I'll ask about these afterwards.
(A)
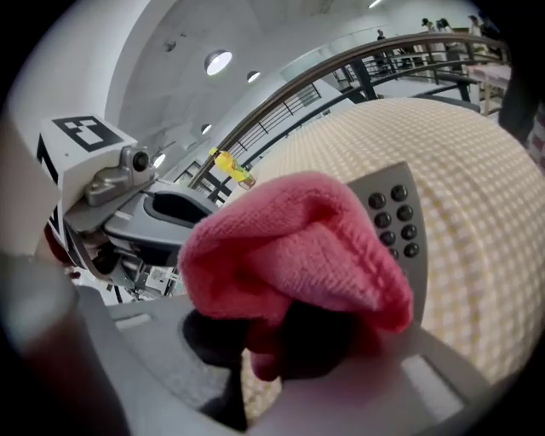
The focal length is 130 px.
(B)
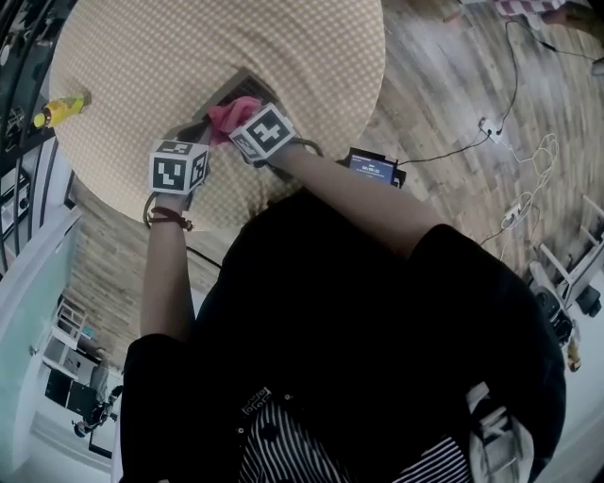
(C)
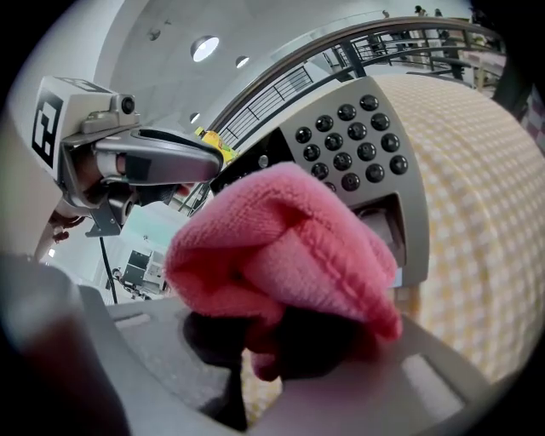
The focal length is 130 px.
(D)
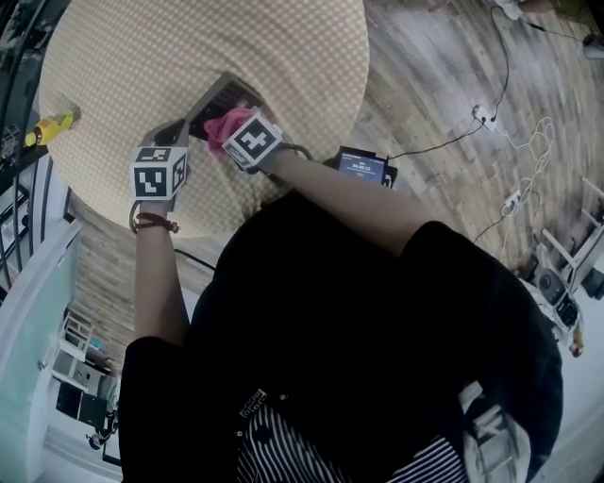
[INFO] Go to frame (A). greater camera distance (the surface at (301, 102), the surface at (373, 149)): The surface at (301, 102)
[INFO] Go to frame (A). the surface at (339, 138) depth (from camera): 309 millimetres
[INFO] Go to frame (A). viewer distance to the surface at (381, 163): 178 millimetres
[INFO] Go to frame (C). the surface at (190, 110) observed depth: 4259 millimetres
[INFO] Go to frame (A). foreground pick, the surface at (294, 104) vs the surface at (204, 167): The surface at (204, 167)
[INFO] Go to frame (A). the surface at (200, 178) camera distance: 1123 millimetres
